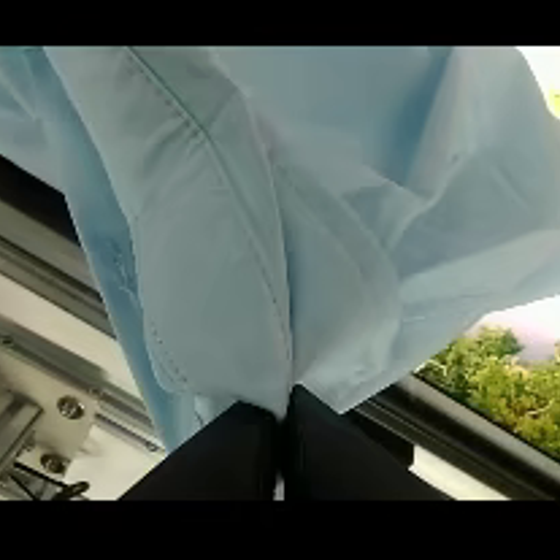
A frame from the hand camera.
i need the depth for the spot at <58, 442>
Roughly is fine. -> 0.42 m
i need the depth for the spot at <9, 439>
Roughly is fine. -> 0.38 m
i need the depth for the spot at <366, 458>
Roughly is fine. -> 0.12 m
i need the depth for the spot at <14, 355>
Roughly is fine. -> 0.39 m
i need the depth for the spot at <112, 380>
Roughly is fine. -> 0.41 m
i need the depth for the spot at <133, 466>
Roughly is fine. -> 0.44 m
